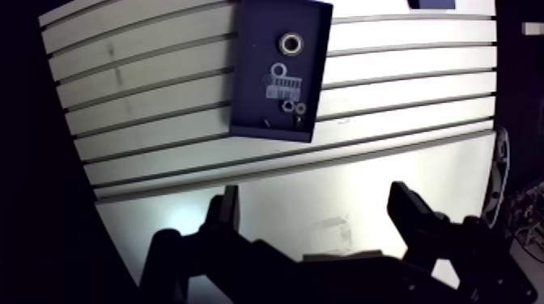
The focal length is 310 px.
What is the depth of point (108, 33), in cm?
41.3
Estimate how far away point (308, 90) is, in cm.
45.6
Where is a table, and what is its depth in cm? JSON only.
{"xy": [154, 113], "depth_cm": 46.5}
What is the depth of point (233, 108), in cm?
44.1
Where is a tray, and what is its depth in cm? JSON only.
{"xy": [253, 76], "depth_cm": 44.5}
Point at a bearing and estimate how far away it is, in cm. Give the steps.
Pixel: (289, 42)
Edge pixels: (278, 44), (303, 44)
Apparent size = 303 - 278 = 25 px
Physical size ~ 3.5 cm
Distance = focal length * physical size / apparent size = 310 * 3.5 / 25 = 43.4 cm
